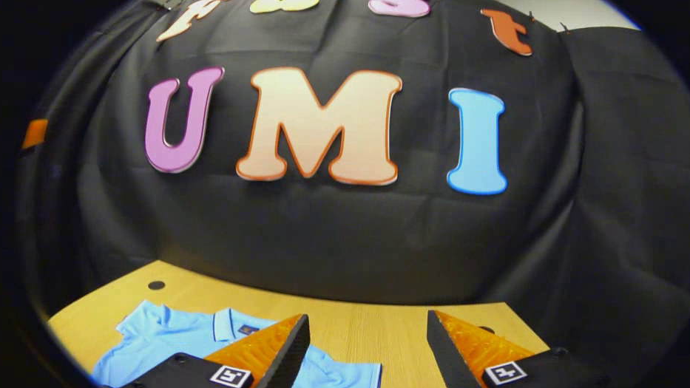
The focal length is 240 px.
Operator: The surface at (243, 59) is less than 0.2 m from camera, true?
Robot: No.
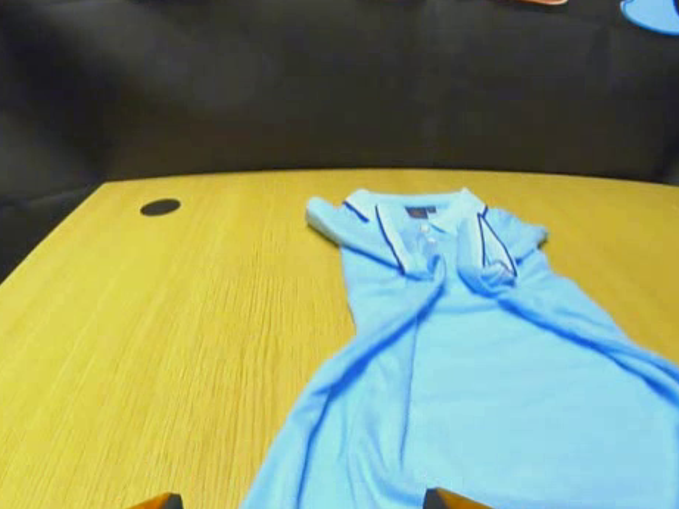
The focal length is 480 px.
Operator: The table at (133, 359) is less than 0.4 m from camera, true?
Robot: Yes.
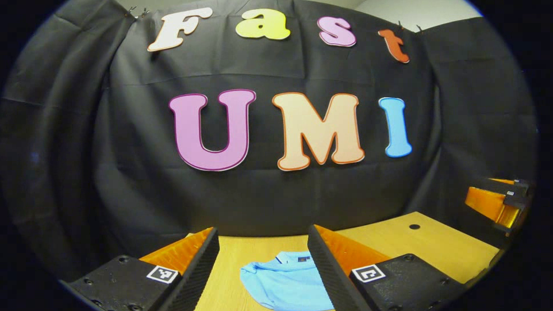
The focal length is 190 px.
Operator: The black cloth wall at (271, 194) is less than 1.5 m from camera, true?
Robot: Yes.
